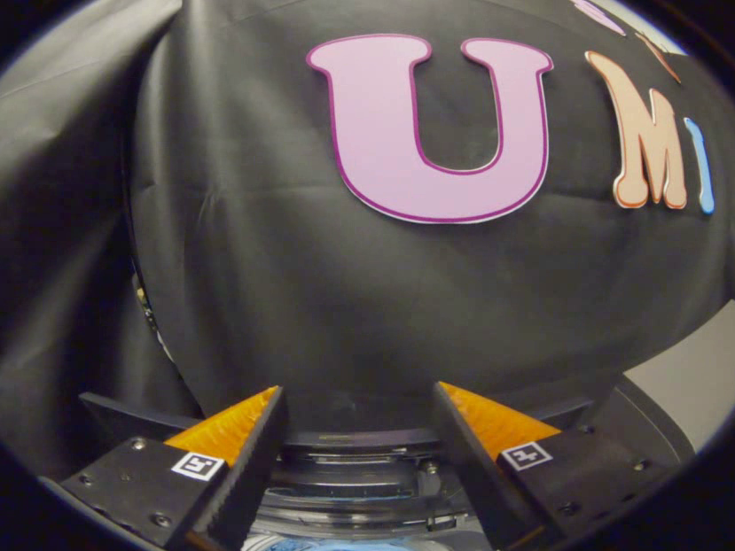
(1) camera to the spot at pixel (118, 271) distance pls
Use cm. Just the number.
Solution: 27
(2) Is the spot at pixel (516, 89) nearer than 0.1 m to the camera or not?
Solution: No
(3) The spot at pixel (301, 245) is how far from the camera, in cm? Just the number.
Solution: 36
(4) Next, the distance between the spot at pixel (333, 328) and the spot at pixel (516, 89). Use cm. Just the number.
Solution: 45
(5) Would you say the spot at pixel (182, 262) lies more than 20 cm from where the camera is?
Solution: Yes
